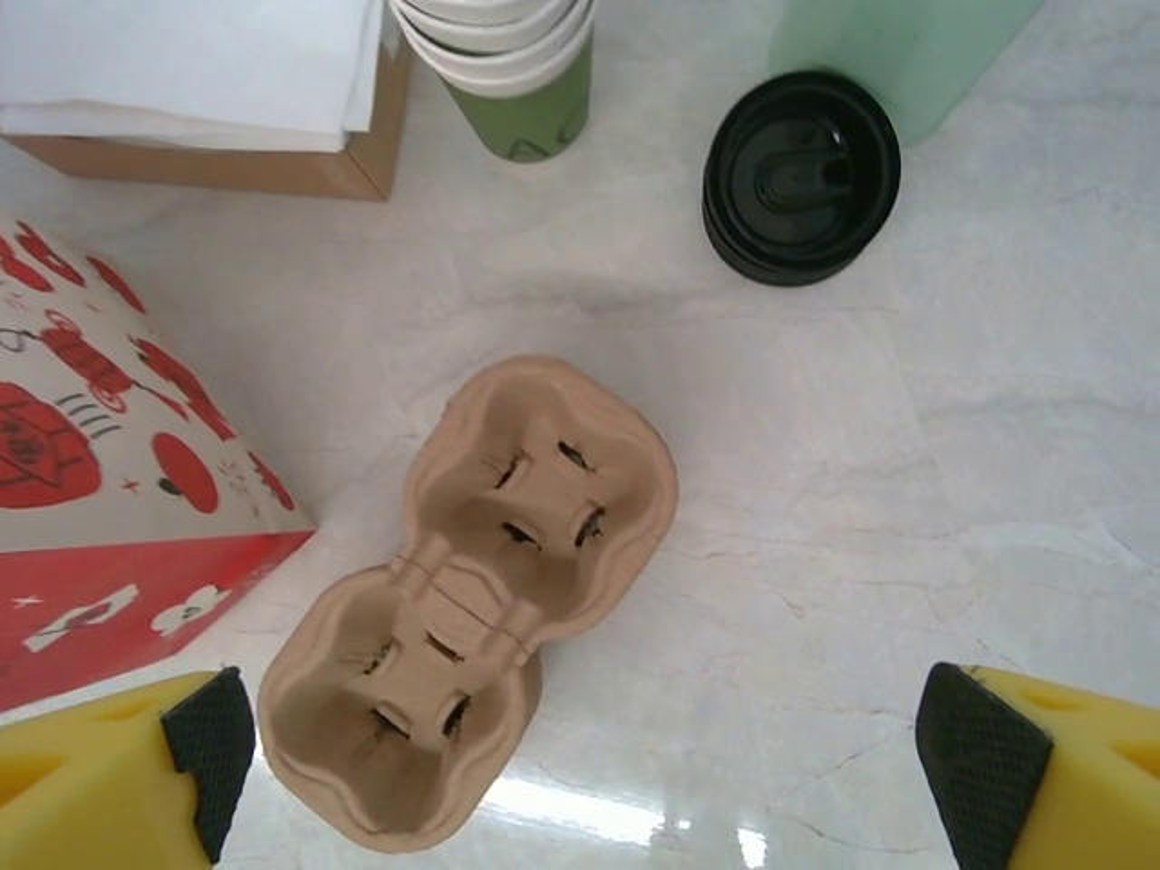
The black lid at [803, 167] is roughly 9 cm across.
